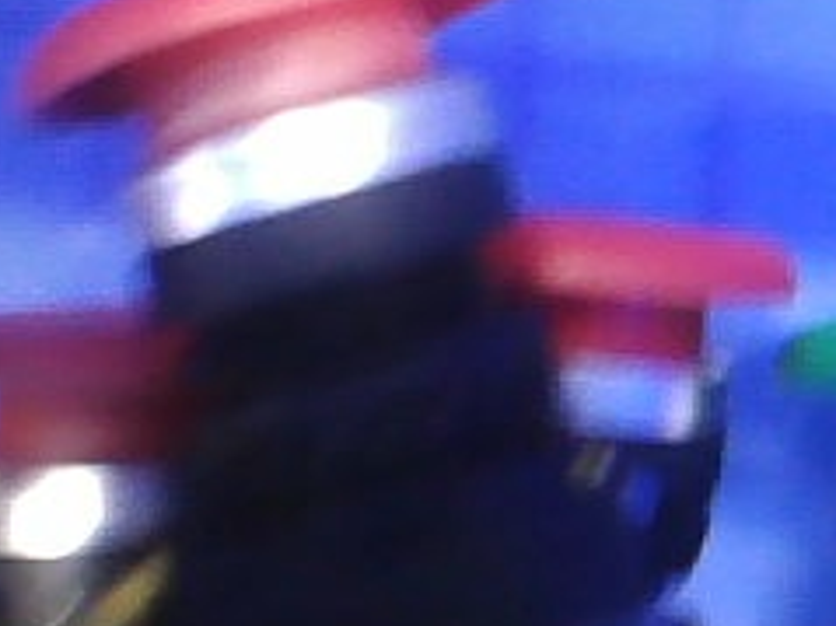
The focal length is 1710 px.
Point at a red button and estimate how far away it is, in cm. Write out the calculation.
Pixel: (89, 386)
Endpoints: (40, 313), (40, 466)
Apparent span = 466 - 313 = 153 px
Physical span ≈ 1.3 cm
Depth = focal length · physical span / apparent span = 1710 · 1.3 / 153 = 14.5 cm
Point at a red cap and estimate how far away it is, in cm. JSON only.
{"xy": [218, 43], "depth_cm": 11.7}
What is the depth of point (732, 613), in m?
0.165
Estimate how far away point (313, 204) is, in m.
0.117
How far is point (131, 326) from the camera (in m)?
0.137
